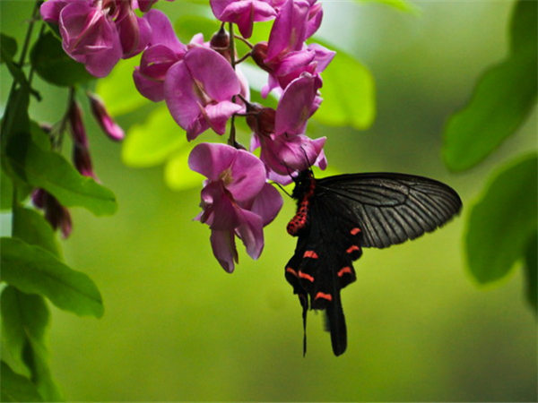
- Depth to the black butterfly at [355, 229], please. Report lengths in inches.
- 12.3 in.
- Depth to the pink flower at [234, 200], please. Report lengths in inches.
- 10.7 in.
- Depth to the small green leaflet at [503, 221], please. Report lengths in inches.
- 13.8 in.
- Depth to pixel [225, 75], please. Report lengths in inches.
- 10.9 in.
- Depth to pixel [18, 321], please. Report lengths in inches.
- 12.9 in.
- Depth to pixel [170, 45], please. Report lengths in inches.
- 11.1 in.
